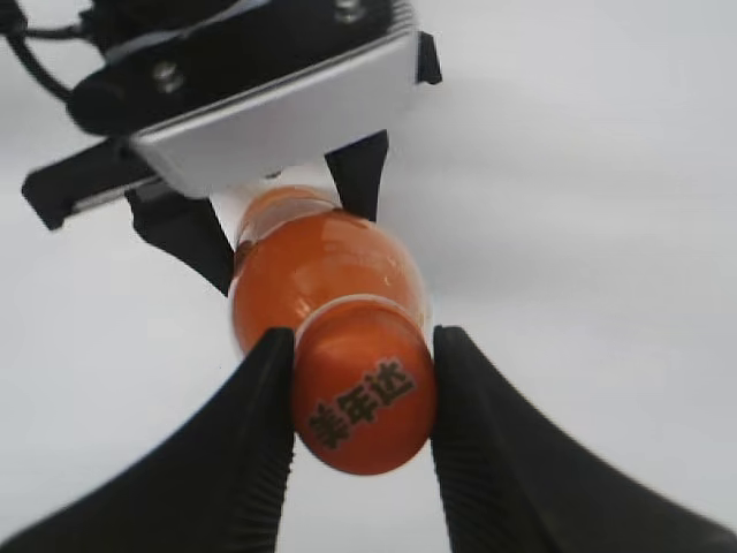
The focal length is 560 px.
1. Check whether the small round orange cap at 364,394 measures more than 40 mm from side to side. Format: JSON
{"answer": false}
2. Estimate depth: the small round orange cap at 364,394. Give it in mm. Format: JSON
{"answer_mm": 102}
